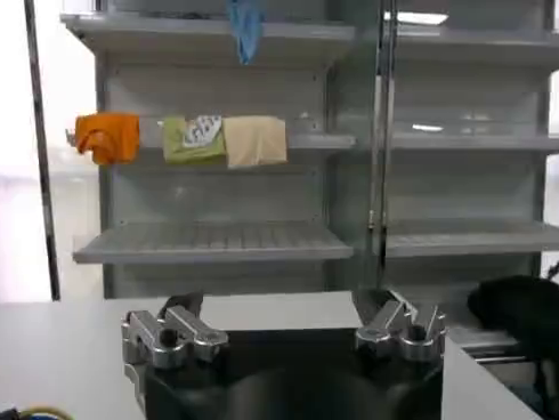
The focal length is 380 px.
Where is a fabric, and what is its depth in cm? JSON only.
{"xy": [105, 130], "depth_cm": 113.0}
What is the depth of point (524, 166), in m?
1.687
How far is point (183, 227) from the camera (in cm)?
151.0
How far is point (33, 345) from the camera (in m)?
0.515
